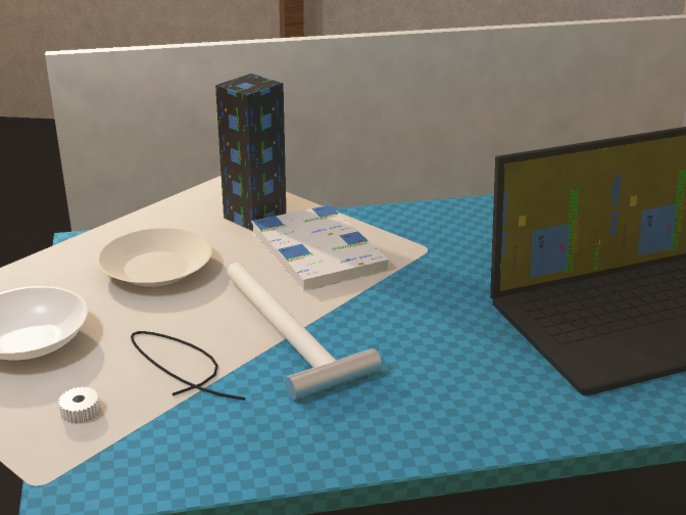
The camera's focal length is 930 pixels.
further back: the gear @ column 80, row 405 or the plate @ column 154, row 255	The plate
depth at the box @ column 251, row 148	131 cm
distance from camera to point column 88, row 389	101 cm
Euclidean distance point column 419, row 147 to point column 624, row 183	65 cm
